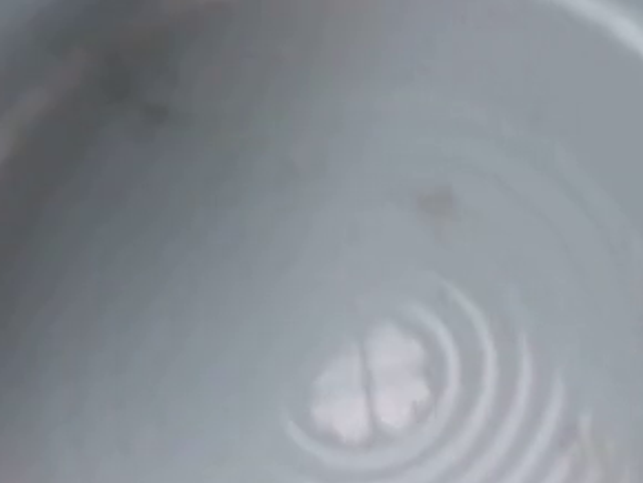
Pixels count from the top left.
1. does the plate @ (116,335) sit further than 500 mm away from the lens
No
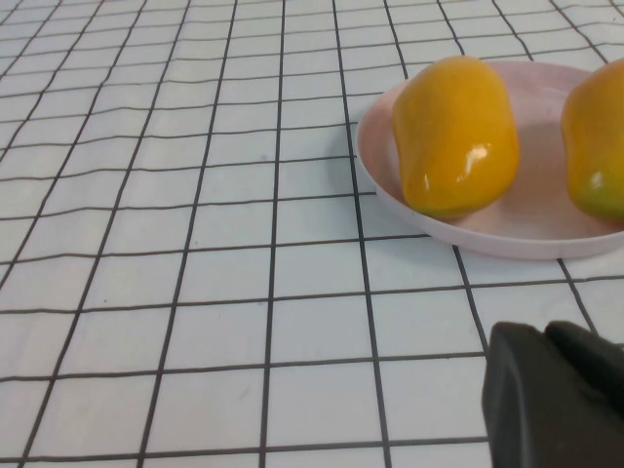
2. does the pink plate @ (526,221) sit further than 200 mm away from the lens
Yes
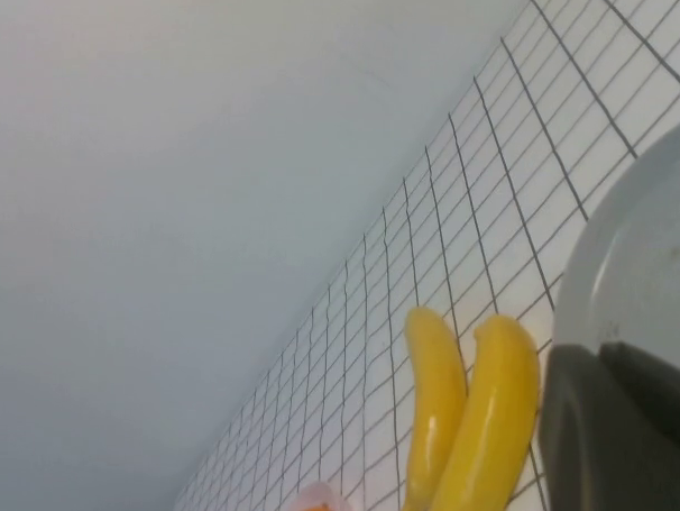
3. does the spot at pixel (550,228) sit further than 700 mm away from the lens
No
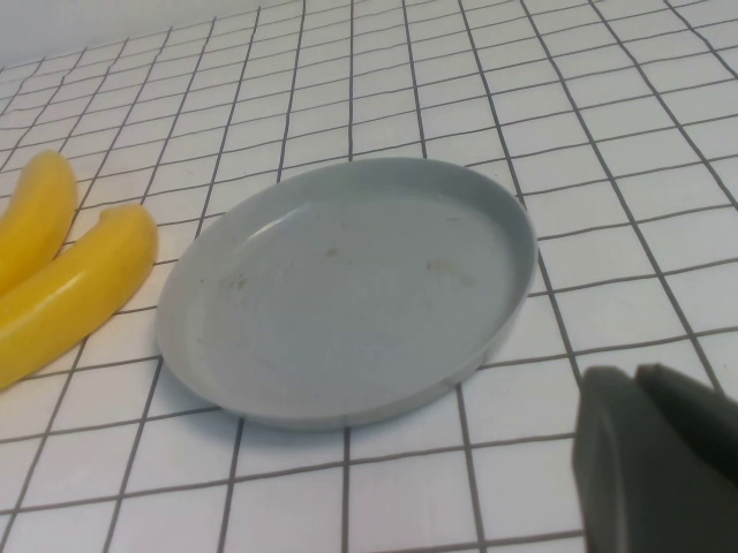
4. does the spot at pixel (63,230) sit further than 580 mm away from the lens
No
